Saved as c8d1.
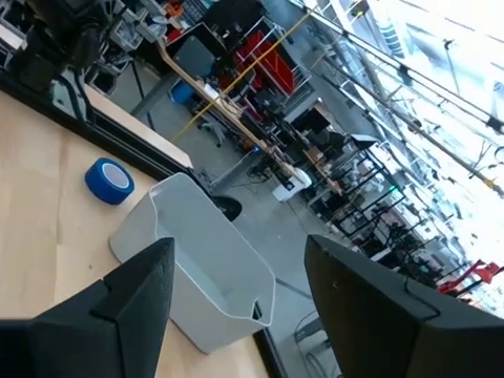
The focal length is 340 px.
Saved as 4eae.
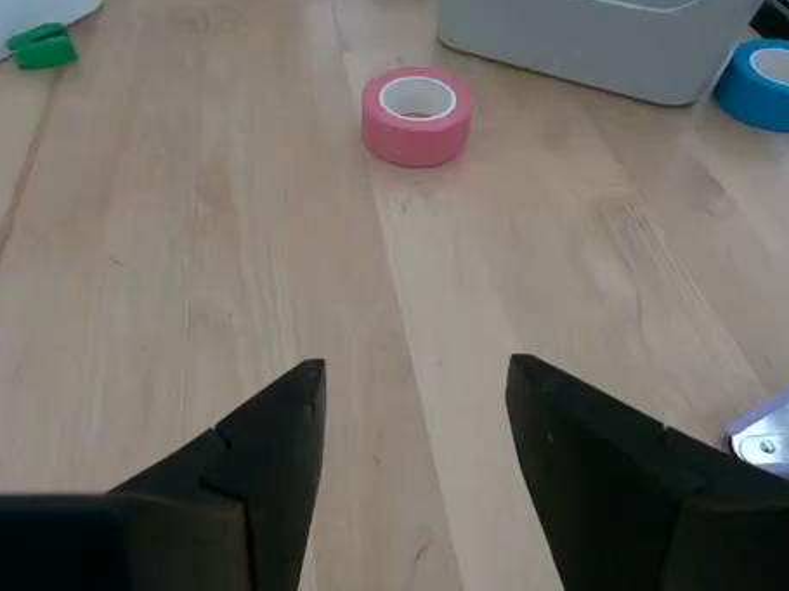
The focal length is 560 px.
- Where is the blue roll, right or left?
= right
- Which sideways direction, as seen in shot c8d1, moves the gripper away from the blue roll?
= right
